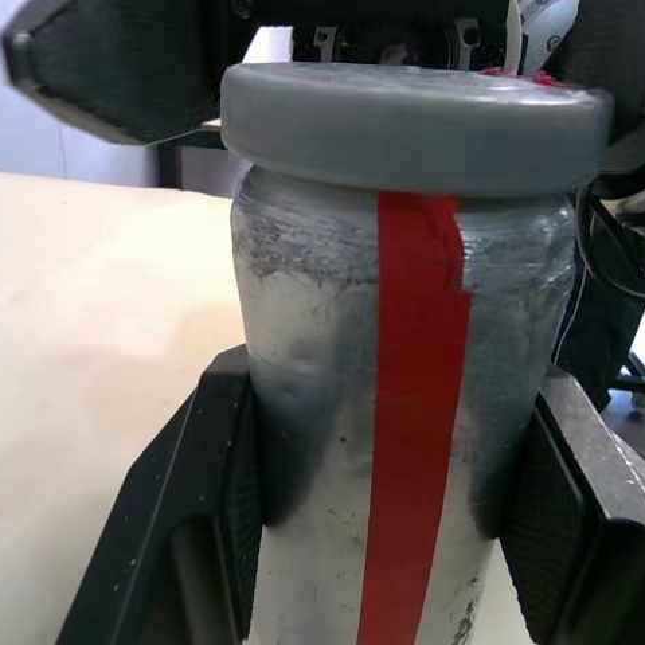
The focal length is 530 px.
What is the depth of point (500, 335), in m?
0.061
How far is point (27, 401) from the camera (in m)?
0.264
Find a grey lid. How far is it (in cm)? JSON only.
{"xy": [367, 126], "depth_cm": 5.4}
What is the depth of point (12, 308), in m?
0.353
